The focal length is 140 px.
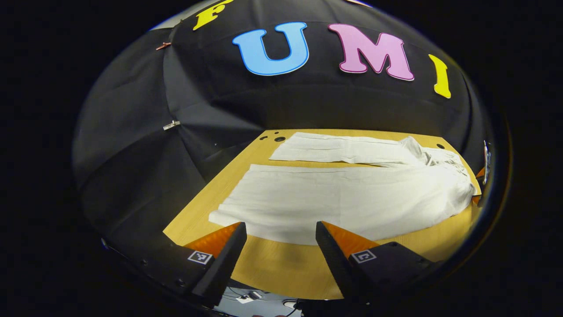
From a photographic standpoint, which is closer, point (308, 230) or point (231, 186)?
point (308, 230)

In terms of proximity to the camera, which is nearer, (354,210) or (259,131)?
(354,210)

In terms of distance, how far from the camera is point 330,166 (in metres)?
0.406

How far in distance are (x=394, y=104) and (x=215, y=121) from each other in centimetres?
91.1

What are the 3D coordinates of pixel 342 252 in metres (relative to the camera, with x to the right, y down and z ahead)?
(0.047, 0.079, 0.079)

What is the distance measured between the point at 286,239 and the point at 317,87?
1.953ft

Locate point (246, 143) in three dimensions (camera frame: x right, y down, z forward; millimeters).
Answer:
(-210, -117, 825)

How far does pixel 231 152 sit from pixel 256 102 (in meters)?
0.386

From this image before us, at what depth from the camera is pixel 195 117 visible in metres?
0.639

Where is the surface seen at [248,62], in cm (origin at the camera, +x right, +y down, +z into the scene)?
(-14.1, -47.8, 45.5)

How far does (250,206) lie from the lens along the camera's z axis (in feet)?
1.040

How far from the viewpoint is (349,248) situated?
0.270 ft

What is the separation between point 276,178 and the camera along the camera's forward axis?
1.321 feet

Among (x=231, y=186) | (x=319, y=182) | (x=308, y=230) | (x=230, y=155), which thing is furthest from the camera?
(x=230, y=155)

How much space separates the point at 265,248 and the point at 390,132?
29.84 inches

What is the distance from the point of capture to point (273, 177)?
0.404 meters

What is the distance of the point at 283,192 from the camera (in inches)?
13.56

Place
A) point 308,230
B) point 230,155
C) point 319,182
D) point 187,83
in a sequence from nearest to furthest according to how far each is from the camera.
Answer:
point 308,230 < point 319,182 < point 187,83 < point 230,155

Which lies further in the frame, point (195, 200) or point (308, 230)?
point (195, 200)

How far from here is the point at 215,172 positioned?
0.818 meters

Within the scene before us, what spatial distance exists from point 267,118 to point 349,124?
41.8cm

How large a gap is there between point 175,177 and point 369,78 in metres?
1.105

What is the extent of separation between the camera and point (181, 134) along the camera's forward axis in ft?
2.050
